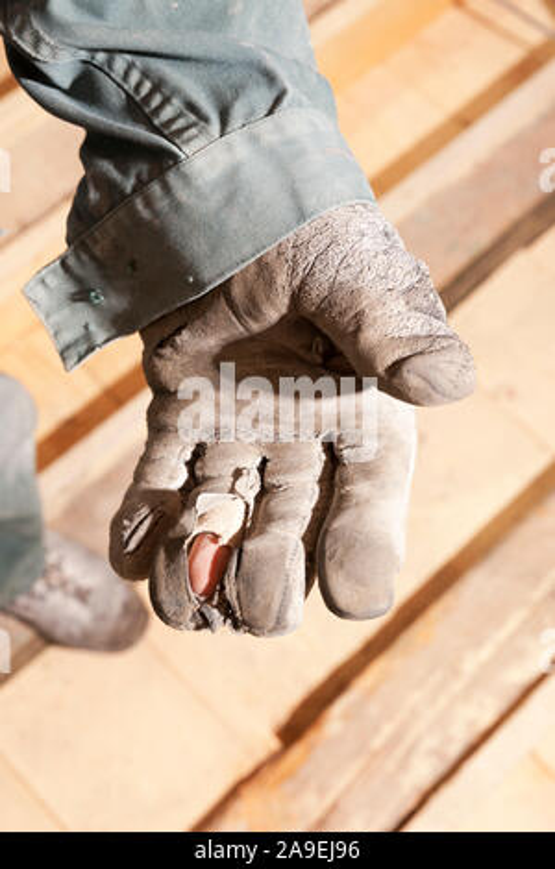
Estimate the camera's range to the leather work glove @ (289,470).
Approximately 60.8 centimetres

Estimate the camera's range to pixel (324,370).
Approximately 60.6 centimetres

Estimate the camera's range to pixel (226,483).
Approximately 60.7 centimetres

